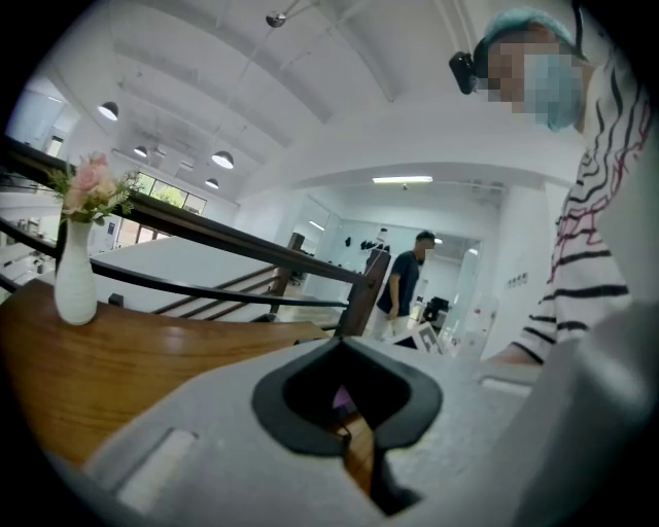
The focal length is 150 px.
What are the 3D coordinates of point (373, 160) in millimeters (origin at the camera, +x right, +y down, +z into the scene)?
(469, -1341, 1772)

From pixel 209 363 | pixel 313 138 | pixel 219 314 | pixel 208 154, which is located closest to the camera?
pixel 209 363

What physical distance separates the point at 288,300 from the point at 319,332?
0.794ft

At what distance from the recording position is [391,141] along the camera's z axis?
166.5cm

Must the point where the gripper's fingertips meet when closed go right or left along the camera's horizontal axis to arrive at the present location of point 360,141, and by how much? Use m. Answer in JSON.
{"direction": "right", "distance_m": 0.355}

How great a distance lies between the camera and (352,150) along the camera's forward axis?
204.5 centimetres

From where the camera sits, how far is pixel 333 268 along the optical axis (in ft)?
3.196

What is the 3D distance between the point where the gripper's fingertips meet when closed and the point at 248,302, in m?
0.661

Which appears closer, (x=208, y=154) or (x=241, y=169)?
(x=208, y=154)

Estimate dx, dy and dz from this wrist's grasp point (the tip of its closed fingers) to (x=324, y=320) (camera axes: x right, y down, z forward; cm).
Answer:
(-27.1, 119.4, 312.8)

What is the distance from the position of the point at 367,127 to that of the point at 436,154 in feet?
4.523

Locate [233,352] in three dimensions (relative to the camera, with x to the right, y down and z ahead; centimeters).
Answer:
(-31.1, 26.9, 37.7)

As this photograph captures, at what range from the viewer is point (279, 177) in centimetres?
333.1

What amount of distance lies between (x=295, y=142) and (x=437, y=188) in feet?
12.515

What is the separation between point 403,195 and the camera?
3.663 meters

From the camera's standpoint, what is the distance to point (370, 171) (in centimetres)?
187.7

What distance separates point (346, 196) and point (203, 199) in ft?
16.194

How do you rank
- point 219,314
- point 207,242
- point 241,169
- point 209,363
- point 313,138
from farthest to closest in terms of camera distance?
point 241,169, point 313,138, point 219,314, point 207,242, point 209,363

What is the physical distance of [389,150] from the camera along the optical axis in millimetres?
1651

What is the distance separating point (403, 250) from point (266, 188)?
3.832m

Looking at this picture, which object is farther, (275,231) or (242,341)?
(275,231)

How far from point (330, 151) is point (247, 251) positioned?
2659 millimetres

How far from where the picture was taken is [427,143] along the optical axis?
53.73 inches

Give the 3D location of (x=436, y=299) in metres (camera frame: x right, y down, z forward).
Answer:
(2.723, 0.989, 3.805)

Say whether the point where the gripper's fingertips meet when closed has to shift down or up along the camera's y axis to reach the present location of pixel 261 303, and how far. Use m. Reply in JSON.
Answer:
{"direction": "down", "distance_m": 0.133}

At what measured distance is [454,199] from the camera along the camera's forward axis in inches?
116.24

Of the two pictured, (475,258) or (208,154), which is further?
(208,154)
